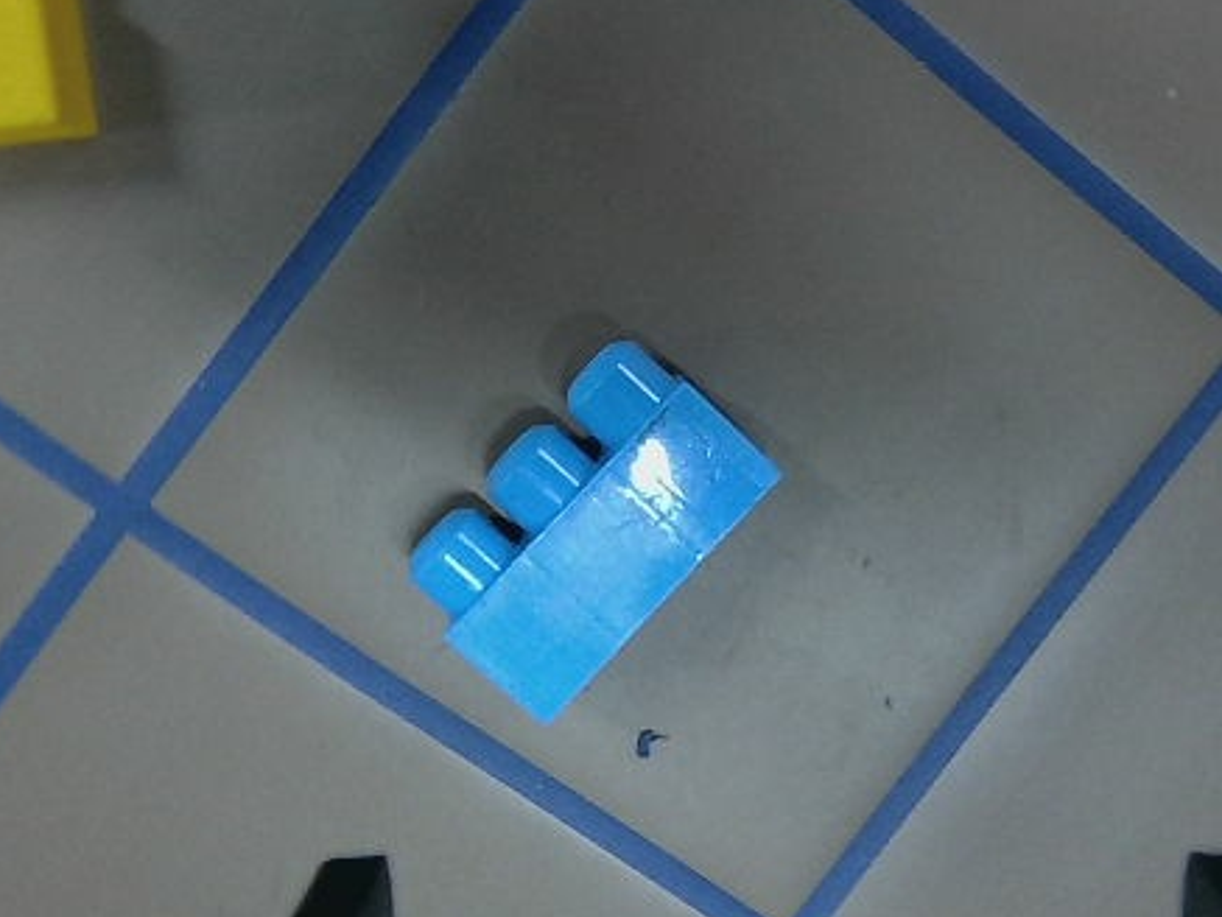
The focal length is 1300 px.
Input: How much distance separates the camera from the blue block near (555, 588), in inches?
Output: 13.8 inches.
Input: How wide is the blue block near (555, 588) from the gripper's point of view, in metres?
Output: 0.058 metres.
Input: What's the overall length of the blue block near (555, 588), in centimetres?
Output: 9.4 centimetres.
